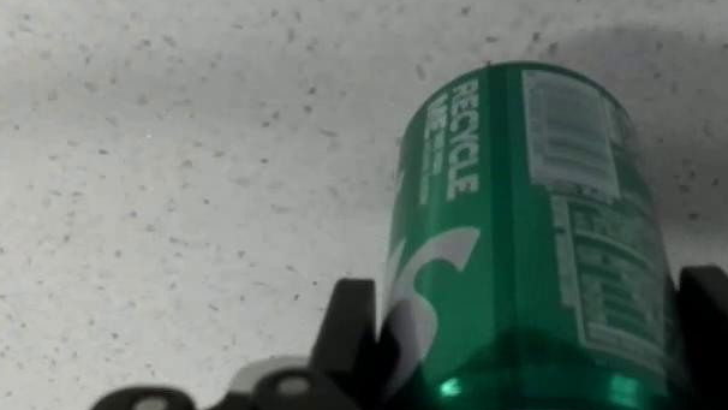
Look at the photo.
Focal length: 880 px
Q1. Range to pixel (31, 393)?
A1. 32.2 centimeters or so.

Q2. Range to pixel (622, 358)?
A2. 13.4 centimeters or so.

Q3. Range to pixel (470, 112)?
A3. 18.8 centimeters or so.

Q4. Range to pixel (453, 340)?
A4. 14.0 centimeters or so.

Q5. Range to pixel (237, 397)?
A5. 12.4 centimeters or so.

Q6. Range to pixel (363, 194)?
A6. 25.8 centimeters or so.

